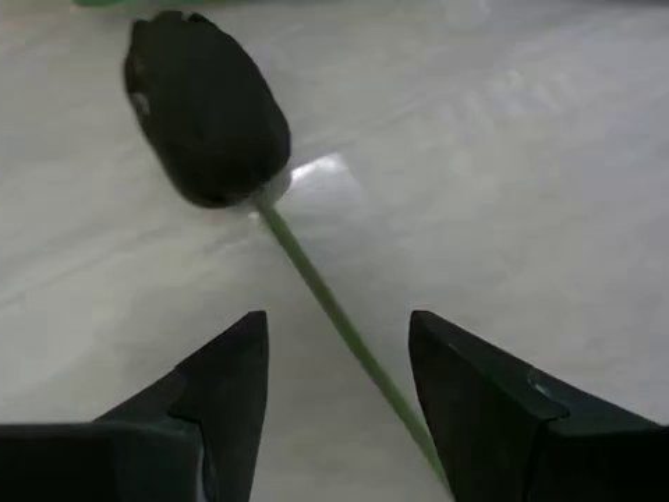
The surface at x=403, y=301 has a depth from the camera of 154 millimetres.
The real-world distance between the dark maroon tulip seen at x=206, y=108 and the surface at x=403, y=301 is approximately 88 millimetres.
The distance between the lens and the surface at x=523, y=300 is 159 millimetres.
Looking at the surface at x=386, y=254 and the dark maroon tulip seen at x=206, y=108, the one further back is the surface at x=386, y=254.
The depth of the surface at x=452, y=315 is 156 millimetres.
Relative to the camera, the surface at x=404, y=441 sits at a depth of 153 millimetres.
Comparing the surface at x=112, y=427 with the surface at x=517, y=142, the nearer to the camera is the surface at x=112, y=427.
